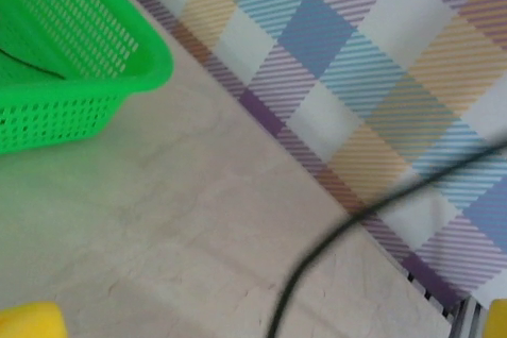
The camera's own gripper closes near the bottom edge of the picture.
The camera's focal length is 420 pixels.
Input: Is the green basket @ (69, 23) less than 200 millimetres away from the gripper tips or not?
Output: No
